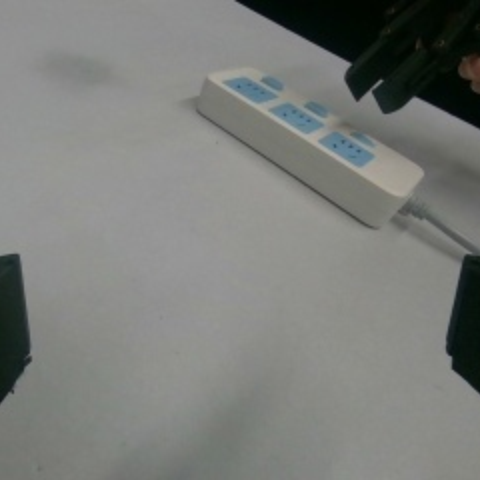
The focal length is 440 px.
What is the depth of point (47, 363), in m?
0.158
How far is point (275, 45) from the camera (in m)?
0.514
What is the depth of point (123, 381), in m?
0.162
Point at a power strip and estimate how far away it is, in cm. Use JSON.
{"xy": [349, 167], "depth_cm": 28.0}
